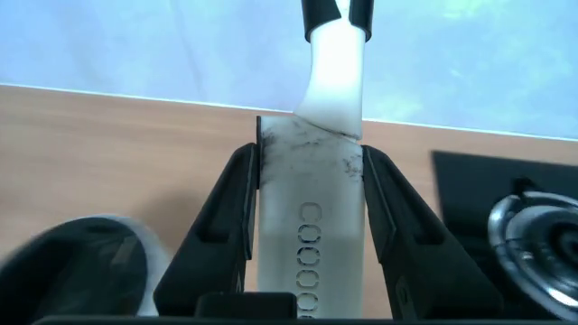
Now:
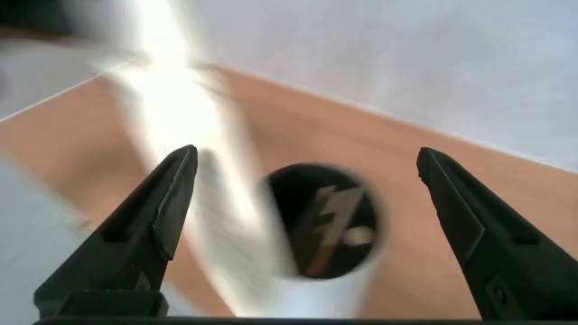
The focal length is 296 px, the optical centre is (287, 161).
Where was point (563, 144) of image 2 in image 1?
[400, 110]
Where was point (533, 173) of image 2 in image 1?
[384, 141]
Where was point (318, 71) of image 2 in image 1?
[160, 78]
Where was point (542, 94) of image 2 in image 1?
[368, 67]
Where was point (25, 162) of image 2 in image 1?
out of view
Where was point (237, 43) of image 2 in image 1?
[60, 61]
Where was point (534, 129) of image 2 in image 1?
[374, 101]
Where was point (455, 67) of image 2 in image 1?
[287, 53]
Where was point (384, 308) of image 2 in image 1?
out of view
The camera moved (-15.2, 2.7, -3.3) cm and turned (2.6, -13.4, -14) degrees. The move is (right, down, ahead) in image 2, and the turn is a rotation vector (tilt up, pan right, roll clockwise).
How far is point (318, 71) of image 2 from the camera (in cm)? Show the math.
Match in image 1: (160, 78)
Lens distortion: small
Without the rotation = (160, 78) rotated by (-2.6, 13.4, 14) degrees = (256, 79)
Disparity in x = 256 - 318 = -62 px
Pixels from centre = 256 - 287 = -31 px
Depth = (focal length * move right - pixels from centre * move ahead) / disparity = (296 * (-15.2) - (-31) * (-3.3)) / (-62) = (-4499.2 - 102.3) / (-62) = -4601.5 / (-62) = 74.2 cm
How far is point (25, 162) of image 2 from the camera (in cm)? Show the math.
Match in image 1: out of view, so can't triangulate
Depth: about 69.3 cm
